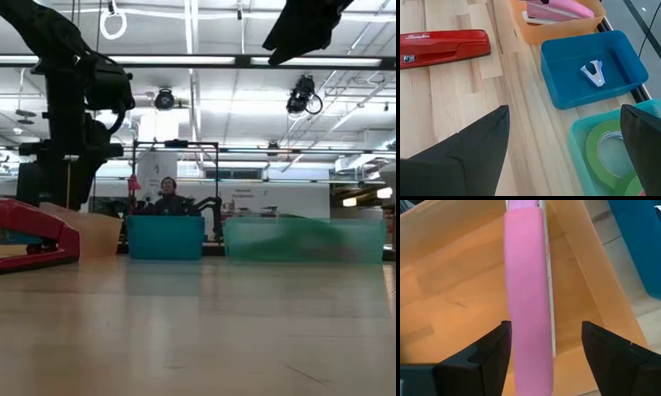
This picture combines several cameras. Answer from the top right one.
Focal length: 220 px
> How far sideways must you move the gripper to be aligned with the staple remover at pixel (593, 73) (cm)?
Right: 8.8 centimetres
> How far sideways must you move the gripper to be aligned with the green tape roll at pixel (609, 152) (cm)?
Right: 10.1 centimetres
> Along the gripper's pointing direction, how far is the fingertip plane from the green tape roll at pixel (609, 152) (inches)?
Approx. 8.8 inches
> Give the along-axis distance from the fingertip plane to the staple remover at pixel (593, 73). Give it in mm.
Approx. 343 millimetres
